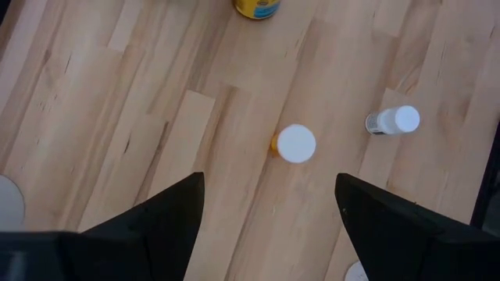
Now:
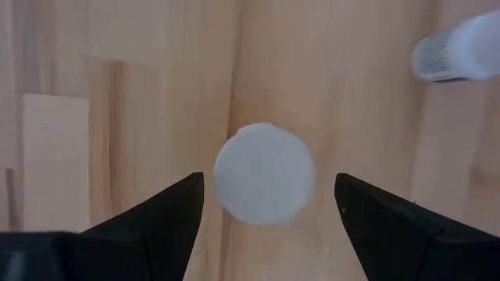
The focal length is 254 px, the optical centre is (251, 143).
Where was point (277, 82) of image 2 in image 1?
[302, 115]
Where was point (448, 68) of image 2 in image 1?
[377, 126]
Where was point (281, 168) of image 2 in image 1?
[304, 141]
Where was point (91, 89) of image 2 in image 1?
[218, 96]
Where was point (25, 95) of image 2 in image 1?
[188, 90]
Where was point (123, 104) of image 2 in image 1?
[230, 106]
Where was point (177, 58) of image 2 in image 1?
[261, 93]
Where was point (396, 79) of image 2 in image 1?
[357, 128]
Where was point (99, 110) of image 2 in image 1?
[218, 106]
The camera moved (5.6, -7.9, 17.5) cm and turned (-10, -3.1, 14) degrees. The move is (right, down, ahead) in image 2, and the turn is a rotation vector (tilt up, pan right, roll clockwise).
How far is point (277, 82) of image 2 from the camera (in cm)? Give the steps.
Match in image 1: (302, 115)
Lens distortion: small
Without the rotation = (302, 115) rotated by (10, 3.1, -14) degrees = (304, 55)
Parallax in x = 304 - 277 = 27 px
Pixels from centre = 304 - 251 = 53 px
Depth = (focal length × move right - pixels from centre × move ahead) / parallax = (254 × 5.6 - 53 × 17.5) / 27 = (1422.4 - 927.5) / 27 = 494.9 / 27 = 18.3 cm
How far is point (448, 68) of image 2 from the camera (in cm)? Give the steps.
Match in image 1: (377, 126)
Lens distortion: small
Without the rotation = (377, 126) rotated by (10, 3.1, -14) degrees = (386, 45)
Parallax in x = 386 - 448 = -62 px
Pixels from centre = 386 - 251 = 135 px
Depth = (focal length × move right - pixels from centre × move ahead) / parallax = (254 × 5.6 - 135 × 17.5) / (-62) = (1422.4 - 2362.5) / (-62) = -940.1 / (-62) = 15.2 cm
